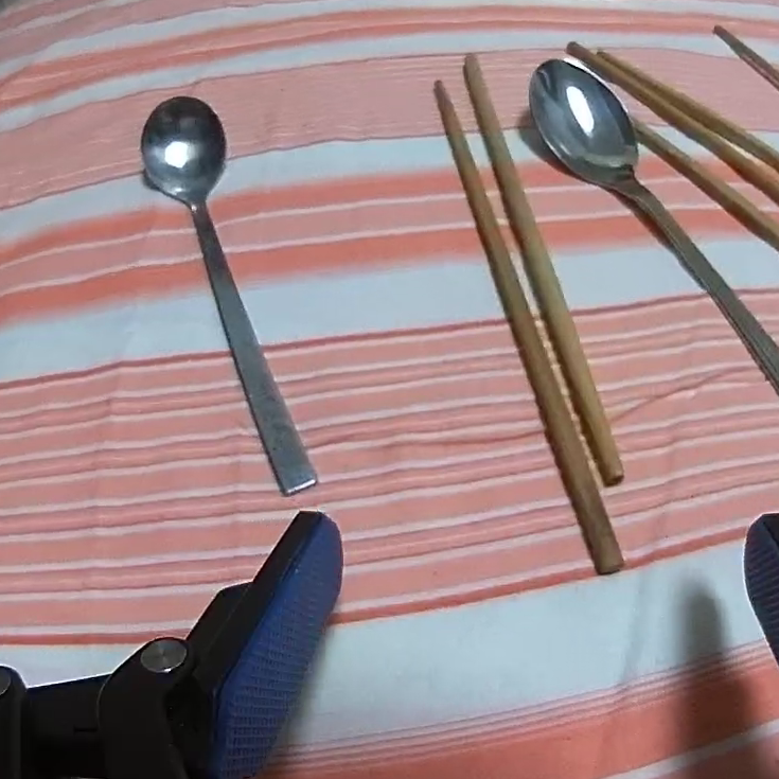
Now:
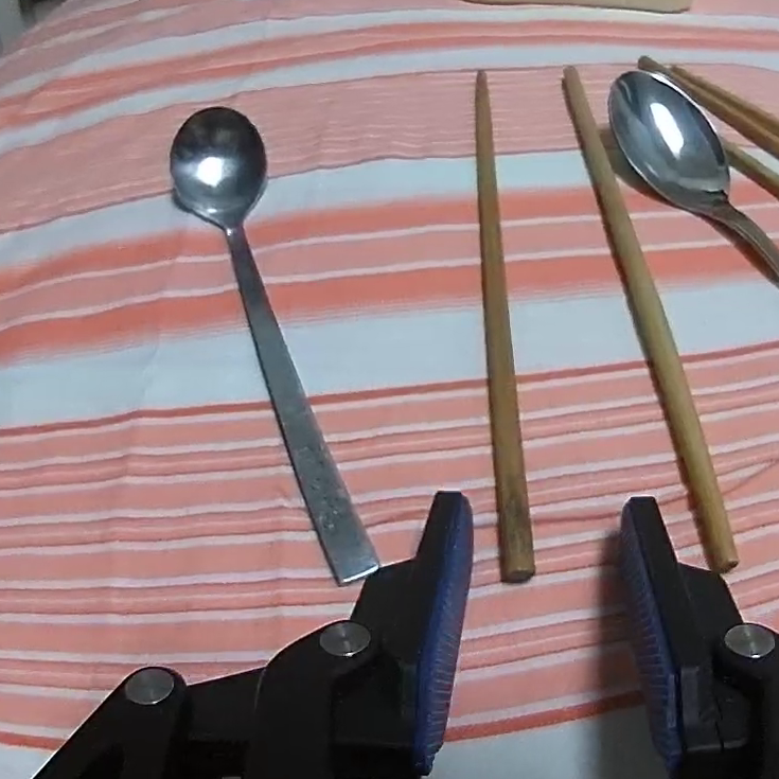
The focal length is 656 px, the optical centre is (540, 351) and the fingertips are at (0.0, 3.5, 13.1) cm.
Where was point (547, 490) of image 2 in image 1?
[458, 417]
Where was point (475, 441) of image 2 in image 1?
[400, 378]
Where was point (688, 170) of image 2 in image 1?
[598, 147]
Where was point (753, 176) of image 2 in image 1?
[660, 153]
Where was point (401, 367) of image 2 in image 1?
[341, 319]
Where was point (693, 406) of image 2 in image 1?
[582, 352]
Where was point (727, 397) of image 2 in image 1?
[614, 345]
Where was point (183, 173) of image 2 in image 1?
[152, 156]
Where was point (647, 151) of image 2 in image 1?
[561, 131]
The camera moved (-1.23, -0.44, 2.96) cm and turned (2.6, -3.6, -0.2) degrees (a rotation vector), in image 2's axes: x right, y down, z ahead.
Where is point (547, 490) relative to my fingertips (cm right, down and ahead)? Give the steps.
In image 1: (458, 417)
Lens distortion: small
Without the rotation = (458, 417) rotated by (-2.6, 3.6, 0.2) degrees = (499, 447)
Disparity in x = 499 - 547 = -48 px
Pixels from centre = 499 - 540 = -41 px
Depth = (focal length * move right - pixels from centre * move ahead) / disparity = (656 * (-1.23) - (-41) * 2.96) / (-48) = (-806.88 - (-121.36)) / (-48) = -685.52 / (-48) = 14.3 cm
Right of the camera = (x - centre x) * depth / focal length = (547 - 540) * 14.3 / 656 = 0.2 cm
Down from the camera = (y - centre y) * depth / focal length = (490 - 351) * 14.3 / 656 = 3.0 cm
Offset = (right, down, depth) - fingertips = (0.2, 3.0, 14.3) - (0.0, 3.5, 13.1) = (0.2, -0.5, 1.2) cm
Would the fingertips close on that exact spot? maybe
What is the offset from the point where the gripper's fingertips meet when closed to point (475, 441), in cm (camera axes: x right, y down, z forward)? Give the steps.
In image 1: (400, 378)
Lens distortion: small
Without the rotation = (400, 378) rotated by (-2.6, 3.6, 0.2) degrees = (442, 407)
Disparity in y = 407 - 441 = -34 px
Pixels from centre = 407 - 351 = 56 px
Depth = (focal length * move down - pixels from centre * move ahead) / disparity = (656 * (-0.44) - 56 * 2.96) / (-34) = (-288.64 - 165.76) / (-34) = -454.4 / (-34) = 13.4 cm
Right of the camera = (x - centre x) * depth / focal length = (475 - 540) * 13.4 / 656 = -1.3 cm
Down from the camera = (y - centre y) * depth / focal length = (441 - 351) * 13.4 / 656 = 1.8 cm
Offset = (right, down, depth) - fingertips = (-1.3, 1.8, 13.4) - (0.0, 3.5, 13.1) = (-1.3, -1.7, 0.3) cm
Would the fingertips close on that exact spot? maybe
